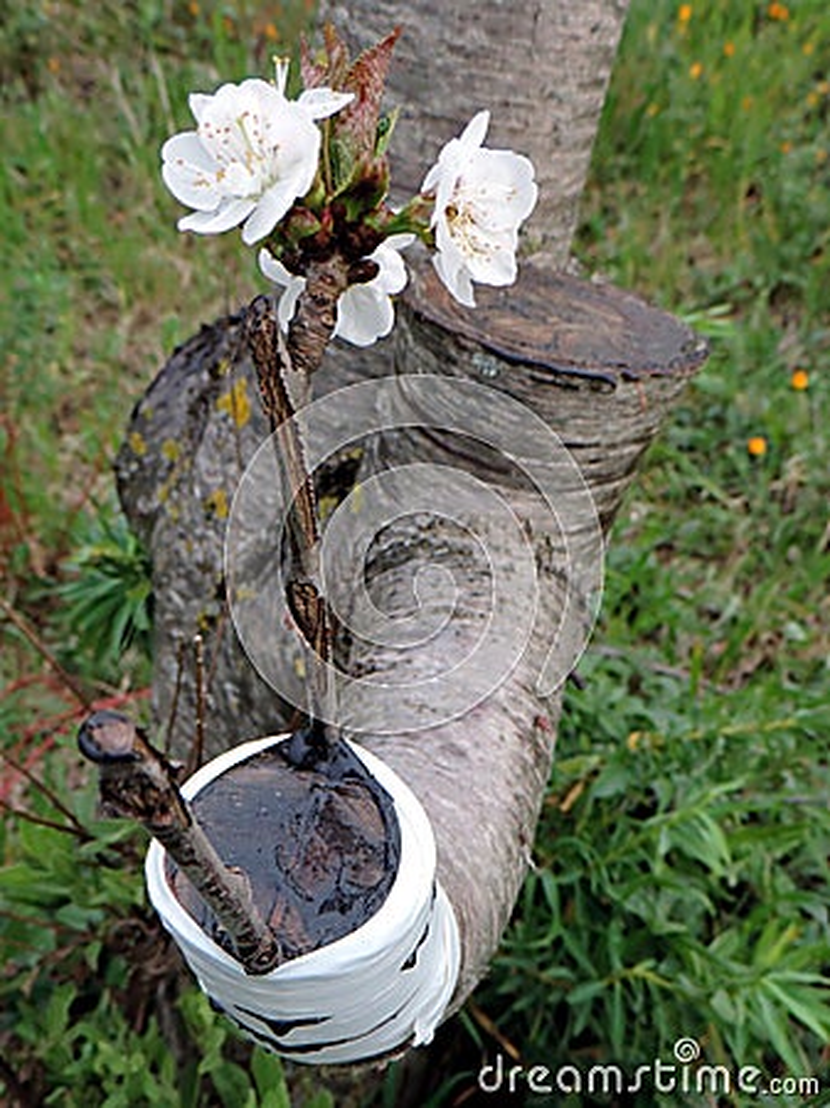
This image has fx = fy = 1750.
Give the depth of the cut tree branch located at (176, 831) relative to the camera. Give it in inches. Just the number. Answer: 11.9
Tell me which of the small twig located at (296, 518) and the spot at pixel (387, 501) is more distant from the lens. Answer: spot at pixel (387, 501)
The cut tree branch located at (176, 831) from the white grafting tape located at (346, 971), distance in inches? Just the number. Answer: 2.8
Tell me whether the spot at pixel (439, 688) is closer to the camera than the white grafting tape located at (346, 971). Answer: No
